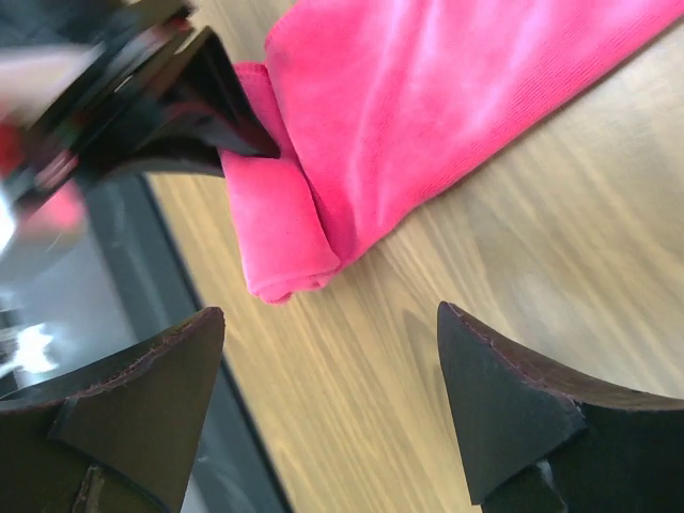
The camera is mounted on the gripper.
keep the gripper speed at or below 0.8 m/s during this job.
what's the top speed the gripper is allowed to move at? the gripper can move at up to 0.8 m/s.
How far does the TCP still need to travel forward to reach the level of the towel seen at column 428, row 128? 11.0 centimetres
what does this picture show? a close-up from a gripper's camera of a pink cloth on a wooden surface, with another blurry black gripper-like tool at its corner.
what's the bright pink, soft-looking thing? a cloth or towel
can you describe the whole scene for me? a bright pink cloth lies on a light wood-grain surface, with one corner bunched up or folded over. a blurry black gripper-like thing reaches in from the upper left and seems to touch the cloth, and two dark gripper fingers show at the bottom corners. along the left side there's a dark edge with a blurry, greyish area beyond it.
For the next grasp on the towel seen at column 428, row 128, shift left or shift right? right
